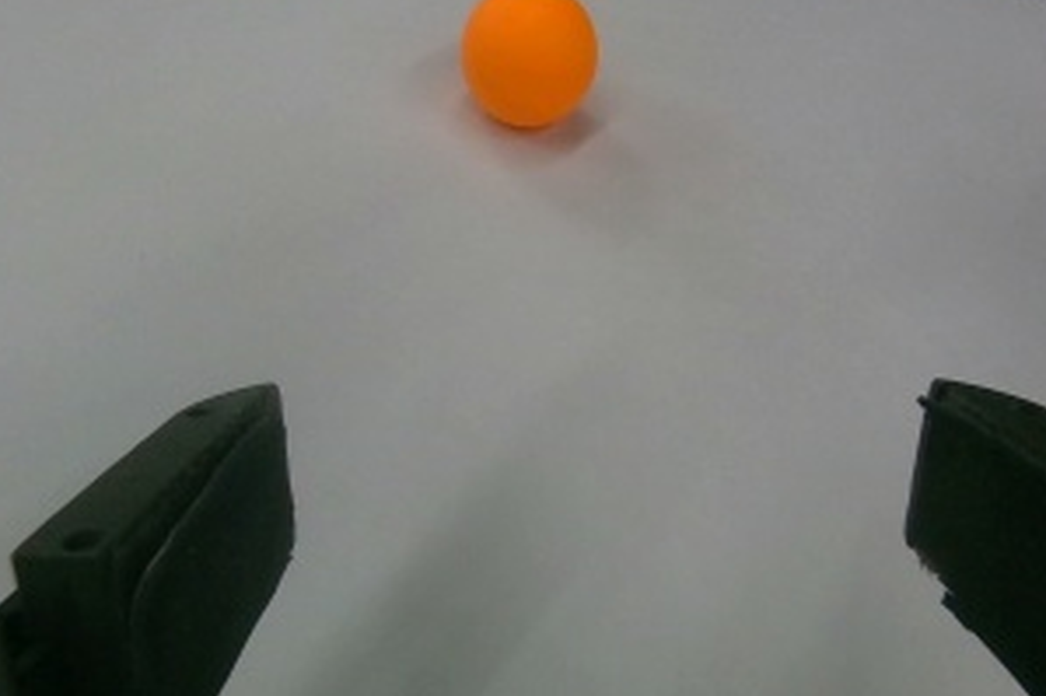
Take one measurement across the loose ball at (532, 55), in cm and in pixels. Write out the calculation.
Physical span ≈ 3.8 cm
Opposite edges: (463, 42), (597, 68)
Apparent span = √((597 - 463)² + (68 - 42)²) = 136 px
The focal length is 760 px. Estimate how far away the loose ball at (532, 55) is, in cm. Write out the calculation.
Depth = focal length × physical span / apparent span = 760 × 3.8 / 136 = 21.2 cm
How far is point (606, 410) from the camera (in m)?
0.180
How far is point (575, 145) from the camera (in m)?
0.231
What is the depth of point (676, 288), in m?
0.205
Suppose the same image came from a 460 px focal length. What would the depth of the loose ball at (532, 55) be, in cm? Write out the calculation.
Depth = focal length × physical span / apparent span = 460 × 3.8 / 136 = 12.9 cm
